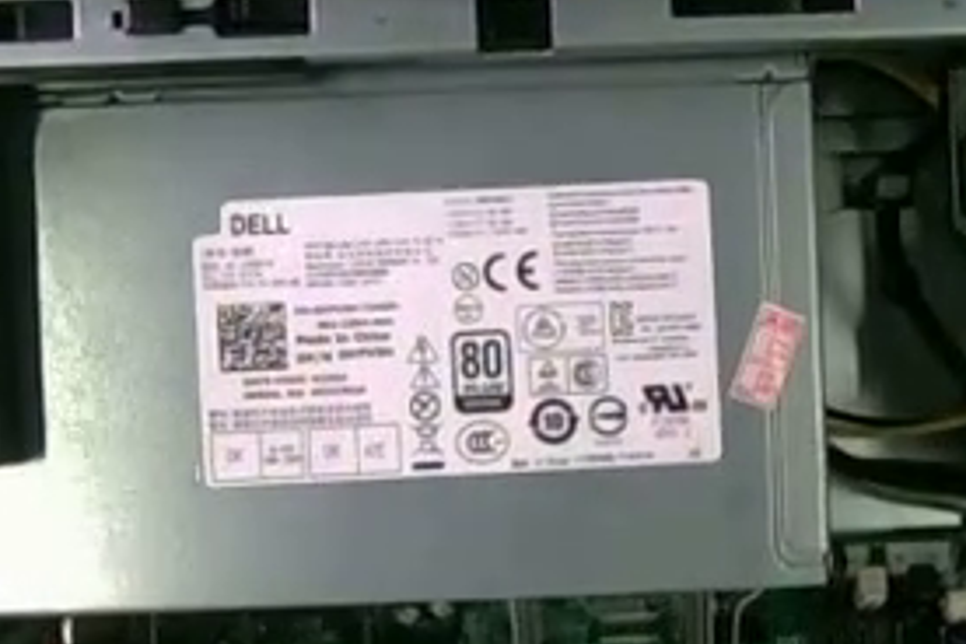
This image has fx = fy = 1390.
How wide does the hand have to open to take the grey power supply?
The grey power supply measures 7.9 cm across.
Can you estimate how long the grey power supply is?
Physically, the grey power supply is about 11.4 cm in length.
